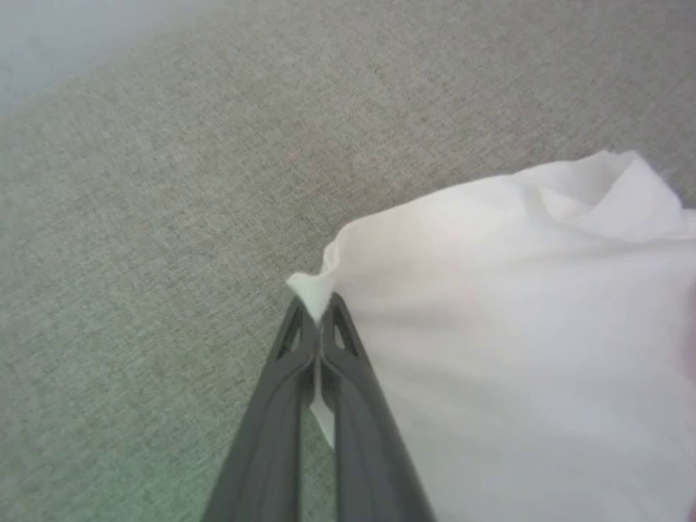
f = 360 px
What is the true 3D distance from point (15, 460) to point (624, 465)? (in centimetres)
17 cm
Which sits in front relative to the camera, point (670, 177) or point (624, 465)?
point (624, 465)
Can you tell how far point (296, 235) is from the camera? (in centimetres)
12 cm
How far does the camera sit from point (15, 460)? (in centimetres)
9 cm
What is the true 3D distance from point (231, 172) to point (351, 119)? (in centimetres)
5 cm
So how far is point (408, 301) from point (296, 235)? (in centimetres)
4 cm
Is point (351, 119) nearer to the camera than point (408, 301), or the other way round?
point (408, 301)
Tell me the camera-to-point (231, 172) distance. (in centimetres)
13 cm
